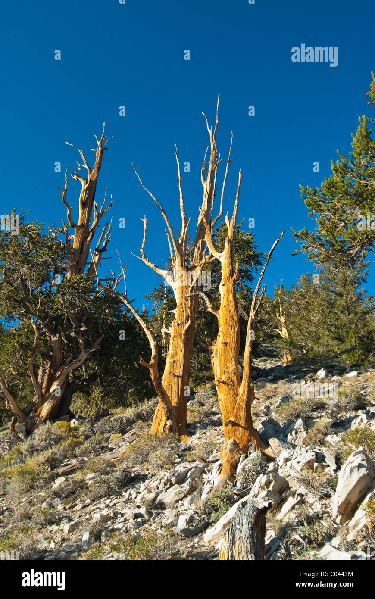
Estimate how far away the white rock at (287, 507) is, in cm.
391.6
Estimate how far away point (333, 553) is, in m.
3.049
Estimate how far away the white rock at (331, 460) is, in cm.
457.0
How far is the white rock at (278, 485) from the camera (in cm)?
433.2
